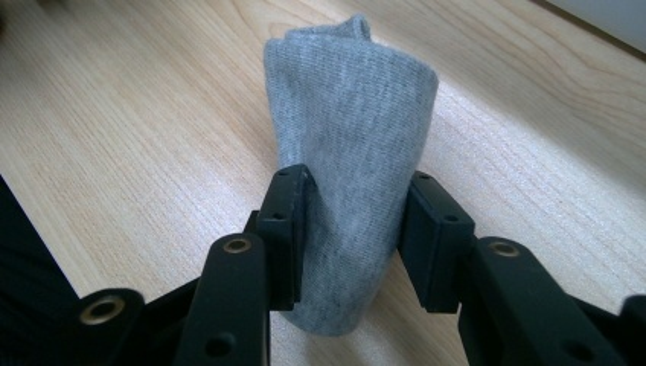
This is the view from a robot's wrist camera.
The camera is separated from the spot at (599, 273) by 105 millimeters.
The spot at (188, 191) appears at a camera distance of 137 millimeters.
The scene depth at the spot at (244, 173) is 135 millimeters.
The range from the camera to the spot at (183, 87) is 149 millimeters.
Out of the spot at (433, 234) and the spot at (23, 87), closest to the camera is the spot at (433, 234).
